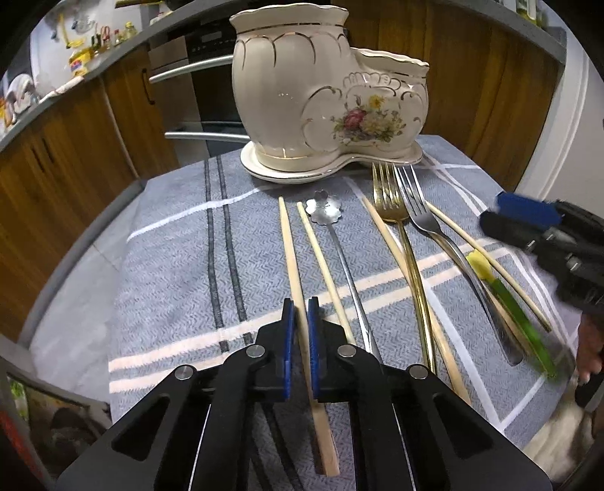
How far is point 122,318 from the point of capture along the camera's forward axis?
118mm

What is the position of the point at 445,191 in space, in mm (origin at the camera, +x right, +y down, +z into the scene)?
(144, -59, 198)

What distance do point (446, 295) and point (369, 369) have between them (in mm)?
97

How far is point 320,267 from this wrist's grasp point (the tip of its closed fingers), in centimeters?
3.1

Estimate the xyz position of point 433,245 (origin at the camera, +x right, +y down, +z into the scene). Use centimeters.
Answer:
(9.9, -0.3, 15.6)

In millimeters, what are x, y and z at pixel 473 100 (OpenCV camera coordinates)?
(299, -260, 257)

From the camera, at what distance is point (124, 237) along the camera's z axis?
2.803ft

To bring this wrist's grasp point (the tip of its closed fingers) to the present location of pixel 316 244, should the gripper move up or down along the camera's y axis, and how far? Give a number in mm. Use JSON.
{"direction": "up", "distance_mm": 38}

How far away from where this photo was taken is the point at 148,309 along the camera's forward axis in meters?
0.126

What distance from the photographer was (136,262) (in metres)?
0.148

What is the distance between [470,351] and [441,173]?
19.6 centimetres

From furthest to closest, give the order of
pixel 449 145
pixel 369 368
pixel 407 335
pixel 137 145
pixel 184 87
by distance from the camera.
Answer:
pixel 137 145 > pixel 184 87 > pixel 449 145 > pixel 407 335 > pixel 369 368

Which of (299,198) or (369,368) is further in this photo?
(299,198)

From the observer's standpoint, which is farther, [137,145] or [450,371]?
[137,145]

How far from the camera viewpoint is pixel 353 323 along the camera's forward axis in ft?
0.403

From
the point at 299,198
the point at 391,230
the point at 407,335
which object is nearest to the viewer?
the point at 407,335

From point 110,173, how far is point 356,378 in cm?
129.9

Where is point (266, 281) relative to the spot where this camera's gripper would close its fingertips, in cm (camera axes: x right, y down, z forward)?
(-2.2, -1.5, 1.0)

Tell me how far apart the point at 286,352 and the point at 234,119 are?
605mm

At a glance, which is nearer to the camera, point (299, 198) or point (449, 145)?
point (299, 198)

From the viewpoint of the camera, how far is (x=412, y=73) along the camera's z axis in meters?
0.125

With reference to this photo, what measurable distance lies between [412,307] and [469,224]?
11.1 cm

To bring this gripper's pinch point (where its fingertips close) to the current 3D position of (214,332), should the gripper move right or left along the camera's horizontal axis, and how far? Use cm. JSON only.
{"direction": "left", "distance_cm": 4.9}

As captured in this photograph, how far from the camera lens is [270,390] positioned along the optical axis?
65mm

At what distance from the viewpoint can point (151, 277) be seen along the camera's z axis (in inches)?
5.55

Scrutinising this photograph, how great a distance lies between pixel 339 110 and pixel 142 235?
187 millimetres

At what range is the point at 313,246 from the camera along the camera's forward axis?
155 millimetres
